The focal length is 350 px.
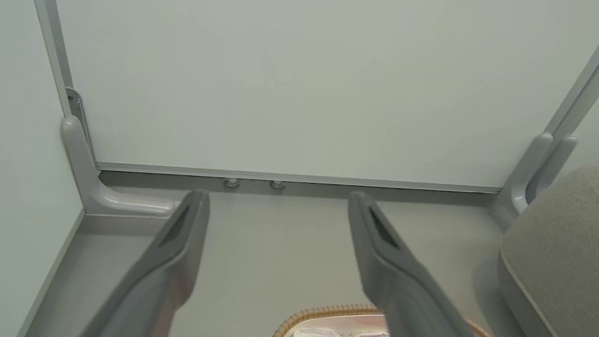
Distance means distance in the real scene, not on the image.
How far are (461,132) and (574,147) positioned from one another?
0.30 metres

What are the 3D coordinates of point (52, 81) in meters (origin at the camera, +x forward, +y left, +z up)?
(0.447, 0.339, 0.122)

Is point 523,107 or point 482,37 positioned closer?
point 482,37

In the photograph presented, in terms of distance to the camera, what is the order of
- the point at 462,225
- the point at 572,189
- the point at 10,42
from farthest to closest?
1. the point at 462,225
2. the point at 572,189
3. the point at 10,42

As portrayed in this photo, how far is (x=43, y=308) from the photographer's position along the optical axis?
50.5 centimetres

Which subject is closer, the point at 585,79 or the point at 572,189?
the point at 572,189

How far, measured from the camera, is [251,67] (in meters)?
0.62

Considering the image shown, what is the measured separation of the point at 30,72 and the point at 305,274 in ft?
1.78

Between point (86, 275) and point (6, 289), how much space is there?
20.5 centimetres

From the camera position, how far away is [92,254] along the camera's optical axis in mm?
601

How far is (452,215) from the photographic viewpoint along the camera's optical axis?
88.7 centimetres

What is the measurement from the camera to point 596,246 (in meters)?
0.47

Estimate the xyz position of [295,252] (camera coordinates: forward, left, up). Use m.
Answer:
(0.698, 0.004, -0.171)

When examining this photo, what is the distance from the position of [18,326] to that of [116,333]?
491mm

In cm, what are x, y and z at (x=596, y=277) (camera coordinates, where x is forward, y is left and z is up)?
(46.4, -39.3, -14.4)

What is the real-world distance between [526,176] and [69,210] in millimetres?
970

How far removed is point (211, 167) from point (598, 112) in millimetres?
850

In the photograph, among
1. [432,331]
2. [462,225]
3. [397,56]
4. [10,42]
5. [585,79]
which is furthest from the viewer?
[462,225]

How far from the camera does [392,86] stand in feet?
2.22

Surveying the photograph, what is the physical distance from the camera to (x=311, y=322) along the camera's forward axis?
1.406 feet

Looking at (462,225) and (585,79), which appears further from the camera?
(462,225)

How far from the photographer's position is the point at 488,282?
72.5 centimetres

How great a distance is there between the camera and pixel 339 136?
28.77 inches
